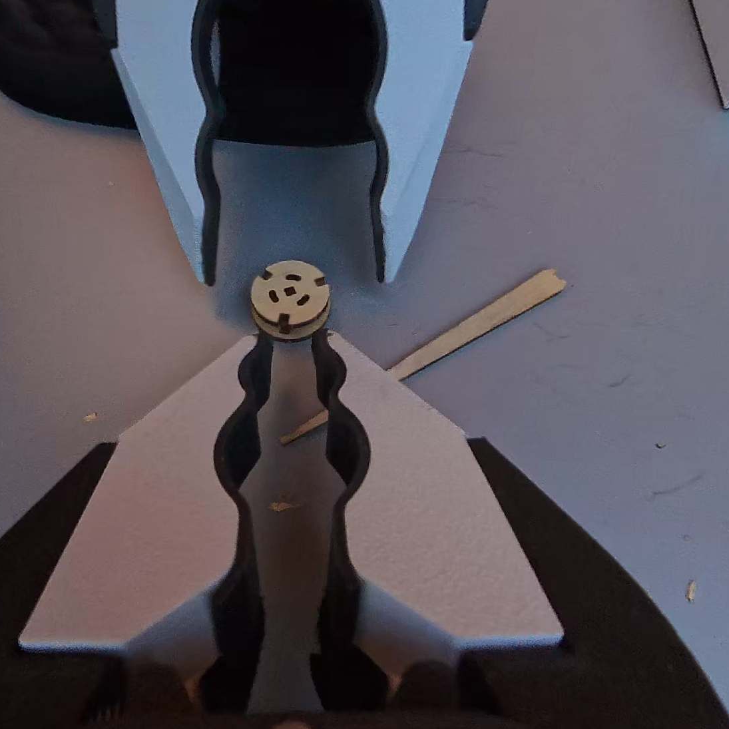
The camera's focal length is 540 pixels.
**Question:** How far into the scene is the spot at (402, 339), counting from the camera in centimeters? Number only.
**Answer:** 17.5

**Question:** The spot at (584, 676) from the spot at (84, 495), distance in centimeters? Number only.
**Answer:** 7.2

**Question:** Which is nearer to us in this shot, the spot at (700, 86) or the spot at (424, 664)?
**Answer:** spot at (424, 664)

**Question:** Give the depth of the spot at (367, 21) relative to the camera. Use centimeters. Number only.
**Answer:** 20.1

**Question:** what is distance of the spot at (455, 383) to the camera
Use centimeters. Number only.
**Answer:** 17.1

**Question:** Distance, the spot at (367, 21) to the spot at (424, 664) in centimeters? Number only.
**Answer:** 21.1

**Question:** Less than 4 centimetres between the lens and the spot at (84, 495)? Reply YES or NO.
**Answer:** NO

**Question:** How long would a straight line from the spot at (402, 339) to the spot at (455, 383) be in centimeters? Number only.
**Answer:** 2.2

